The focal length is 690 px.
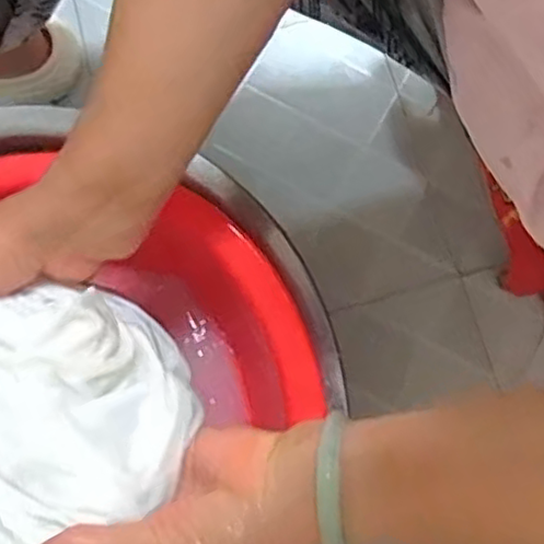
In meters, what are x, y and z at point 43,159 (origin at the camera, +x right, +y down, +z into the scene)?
(-0.156, -0.078, 0.475)

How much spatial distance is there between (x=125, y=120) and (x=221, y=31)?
6.2 cm

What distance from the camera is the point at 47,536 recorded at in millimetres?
368

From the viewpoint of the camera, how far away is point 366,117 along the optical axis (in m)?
0.697

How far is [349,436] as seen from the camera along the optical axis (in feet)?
1.107

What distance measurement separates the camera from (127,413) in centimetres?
38.7

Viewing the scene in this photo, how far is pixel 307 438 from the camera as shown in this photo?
13.86 inches

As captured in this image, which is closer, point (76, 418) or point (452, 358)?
point (76, 418)

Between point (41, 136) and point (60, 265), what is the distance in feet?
0.696

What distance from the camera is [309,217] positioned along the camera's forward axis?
2.237 ft

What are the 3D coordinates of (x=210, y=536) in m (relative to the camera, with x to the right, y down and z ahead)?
(-0.028, 0.121, 0.345)

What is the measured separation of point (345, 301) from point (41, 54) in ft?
1.237

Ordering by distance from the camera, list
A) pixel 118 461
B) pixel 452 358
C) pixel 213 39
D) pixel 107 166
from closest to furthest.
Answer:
pixel 213 39, pixel 107 166, pixel 118 461, pixel 452 358

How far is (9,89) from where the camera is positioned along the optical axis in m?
0.663

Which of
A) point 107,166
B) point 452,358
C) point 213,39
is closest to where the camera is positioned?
point 213,39

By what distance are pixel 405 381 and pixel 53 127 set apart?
382mm

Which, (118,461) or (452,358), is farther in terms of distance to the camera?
(452,358)

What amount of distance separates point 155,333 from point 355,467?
0.528 feet

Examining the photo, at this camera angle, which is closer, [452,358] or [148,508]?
[148,508]

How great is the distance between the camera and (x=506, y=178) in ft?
1.004

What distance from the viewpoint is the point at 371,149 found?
69.6 cm

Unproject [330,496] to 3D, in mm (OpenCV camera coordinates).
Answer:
(27, 99, 325)

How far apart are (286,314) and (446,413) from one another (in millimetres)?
196
